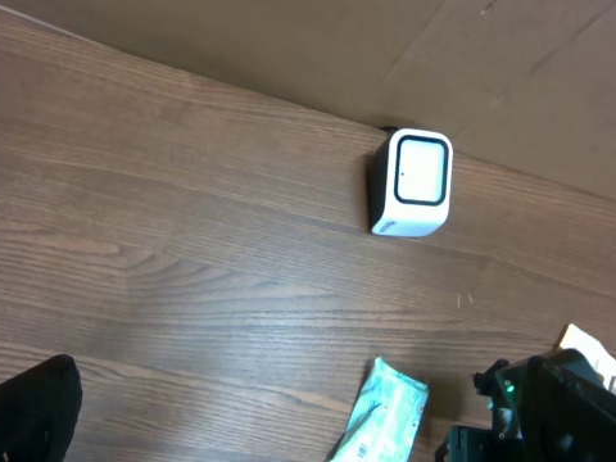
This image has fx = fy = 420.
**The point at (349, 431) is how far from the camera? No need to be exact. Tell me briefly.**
Maybe 48 cm.

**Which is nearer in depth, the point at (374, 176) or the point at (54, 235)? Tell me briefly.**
It looks like the point at (54, 235) is nearer.

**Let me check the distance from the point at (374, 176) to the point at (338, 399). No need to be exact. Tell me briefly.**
Best guess: 29 cm.

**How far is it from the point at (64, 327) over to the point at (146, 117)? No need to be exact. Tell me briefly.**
It's about 27 cm.

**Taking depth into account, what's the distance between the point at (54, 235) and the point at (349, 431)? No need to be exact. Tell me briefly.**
Around 40 cm, point to point.

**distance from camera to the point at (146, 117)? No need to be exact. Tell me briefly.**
The depth is 52 cm.

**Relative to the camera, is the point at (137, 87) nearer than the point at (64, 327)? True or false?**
False.

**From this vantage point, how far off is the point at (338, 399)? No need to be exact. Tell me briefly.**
The point at (338, 399) sits about 49 cm away.

